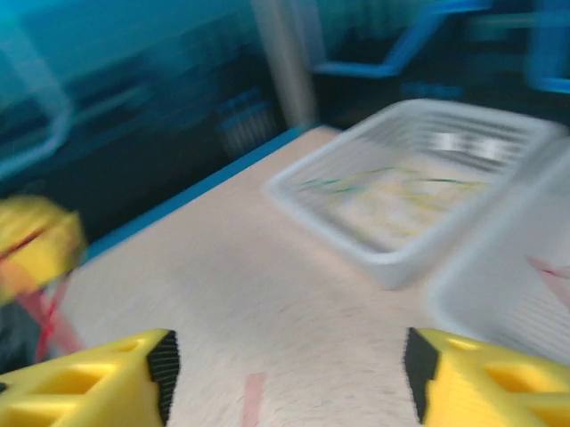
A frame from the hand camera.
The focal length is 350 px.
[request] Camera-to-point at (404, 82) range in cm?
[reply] Roughly 64.3 centimeters.
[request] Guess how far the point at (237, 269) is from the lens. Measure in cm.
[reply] 55.9 centimeters or so.
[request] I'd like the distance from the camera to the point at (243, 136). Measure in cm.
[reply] Roughly 87.3 centimeters from the viewpoint.
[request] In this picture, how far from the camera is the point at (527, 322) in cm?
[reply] Maybe 37.0 centimeters.
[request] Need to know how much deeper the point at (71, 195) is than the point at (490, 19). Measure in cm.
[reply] It's 21.5 centimeters farther away.
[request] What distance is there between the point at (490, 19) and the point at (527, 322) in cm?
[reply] About 40.3 centimeters apart.
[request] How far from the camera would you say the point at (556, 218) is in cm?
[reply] Approximately 42.5 centimeters.
